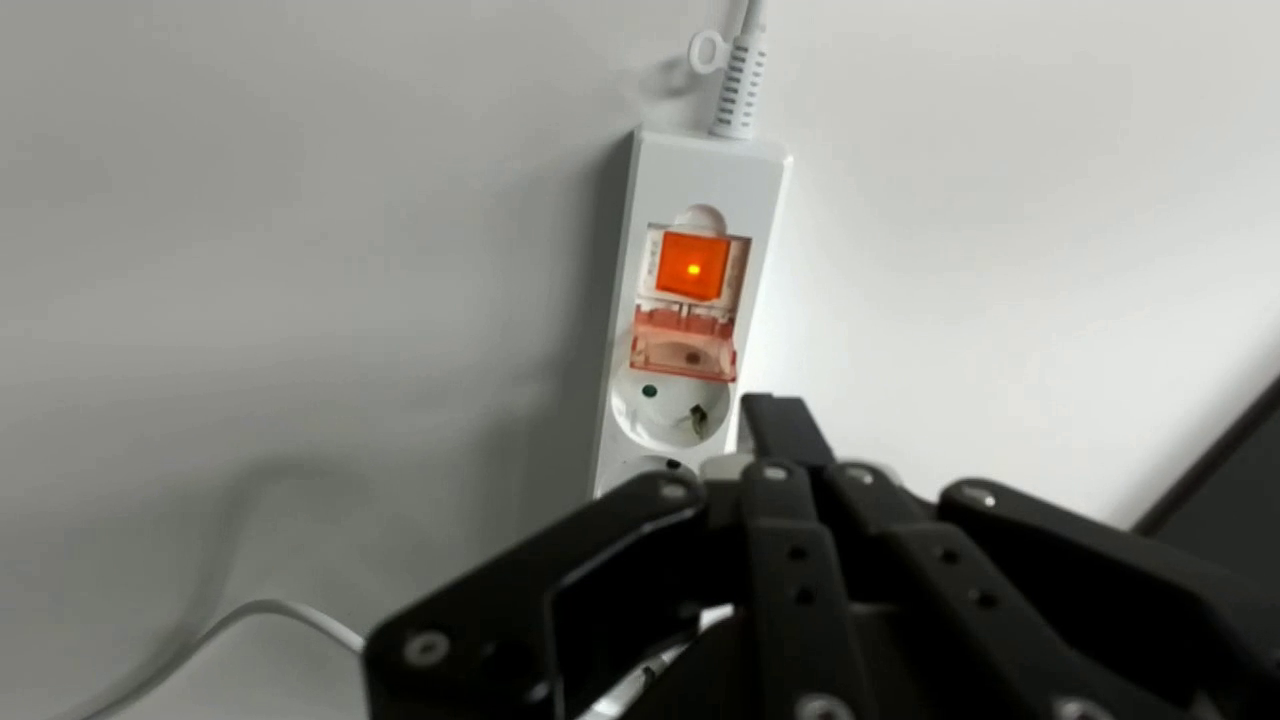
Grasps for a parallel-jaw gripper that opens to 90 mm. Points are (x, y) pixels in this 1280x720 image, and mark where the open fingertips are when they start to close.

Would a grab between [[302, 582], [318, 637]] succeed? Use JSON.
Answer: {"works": true}

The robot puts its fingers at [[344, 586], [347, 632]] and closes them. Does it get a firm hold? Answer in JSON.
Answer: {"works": true}

